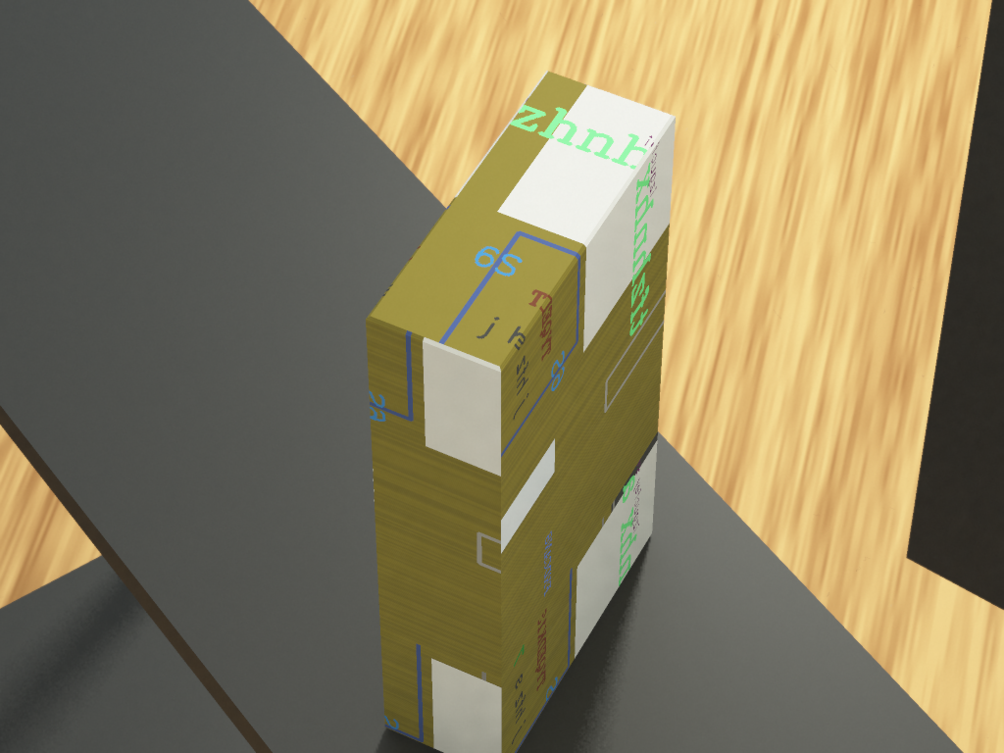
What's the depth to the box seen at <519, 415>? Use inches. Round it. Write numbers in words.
thirty inches
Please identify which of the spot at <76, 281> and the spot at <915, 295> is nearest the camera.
the spot at <76, 281>
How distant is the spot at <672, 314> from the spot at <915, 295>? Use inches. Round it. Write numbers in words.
four inches
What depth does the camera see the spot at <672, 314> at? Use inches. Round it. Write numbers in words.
fifty-six inches
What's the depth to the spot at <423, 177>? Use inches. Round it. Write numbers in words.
fifty-eight inches
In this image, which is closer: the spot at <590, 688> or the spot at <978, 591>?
the spot at <590, 688>
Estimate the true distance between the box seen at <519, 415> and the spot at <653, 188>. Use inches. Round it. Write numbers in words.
three inches
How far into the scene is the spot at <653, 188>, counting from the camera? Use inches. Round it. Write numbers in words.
thirty-two inches
